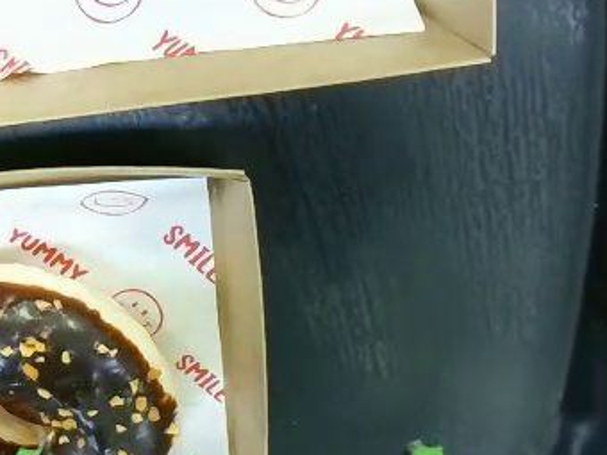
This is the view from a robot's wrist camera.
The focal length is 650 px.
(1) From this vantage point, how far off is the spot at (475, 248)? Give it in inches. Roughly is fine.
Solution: 8 in
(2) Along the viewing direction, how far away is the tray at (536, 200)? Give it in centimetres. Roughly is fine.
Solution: 20 cm
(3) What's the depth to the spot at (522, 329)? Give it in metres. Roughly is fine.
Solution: 0.22 m
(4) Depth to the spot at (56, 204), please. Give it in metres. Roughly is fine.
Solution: 0.15 m
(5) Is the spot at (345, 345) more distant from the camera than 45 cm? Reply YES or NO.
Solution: NO
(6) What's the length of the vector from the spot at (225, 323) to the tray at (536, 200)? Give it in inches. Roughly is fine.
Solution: 4 in
